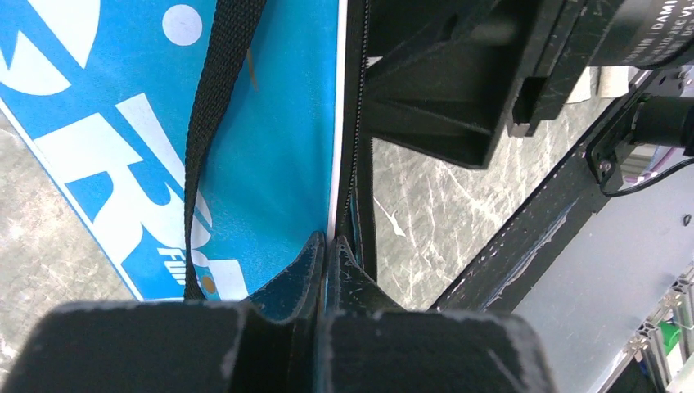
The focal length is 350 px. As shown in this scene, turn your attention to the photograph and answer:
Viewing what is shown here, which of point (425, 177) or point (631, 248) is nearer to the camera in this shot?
point (425, 177)

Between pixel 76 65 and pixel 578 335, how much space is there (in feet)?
2.420

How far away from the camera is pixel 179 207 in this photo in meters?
0.242

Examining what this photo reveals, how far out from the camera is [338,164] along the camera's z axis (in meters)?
0.135

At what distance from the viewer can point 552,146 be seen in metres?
0.427

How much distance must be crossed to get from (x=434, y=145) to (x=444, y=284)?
29.1cm

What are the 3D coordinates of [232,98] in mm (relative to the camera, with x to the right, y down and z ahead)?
(-52, -45, 160)

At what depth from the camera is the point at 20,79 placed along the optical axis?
0.197 meters

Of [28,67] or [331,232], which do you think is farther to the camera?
[28,67]

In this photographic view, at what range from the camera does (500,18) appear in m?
0.110

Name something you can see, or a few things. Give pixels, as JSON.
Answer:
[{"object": "zip", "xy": [361, 147]}]

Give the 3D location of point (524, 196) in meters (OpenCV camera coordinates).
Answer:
(0.217, -0.003, 0.429)

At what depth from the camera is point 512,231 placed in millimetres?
438

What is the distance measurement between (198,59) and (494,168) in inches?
12.46

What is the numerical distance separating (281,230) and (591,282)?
589 mm

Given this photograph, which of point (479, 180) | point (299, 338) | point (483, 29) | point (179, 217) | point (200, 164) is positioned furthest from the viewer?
point (479, 180)

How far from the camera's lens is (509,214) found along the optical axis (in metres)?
0.427

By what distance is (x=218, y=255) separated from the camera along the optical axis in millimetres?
202
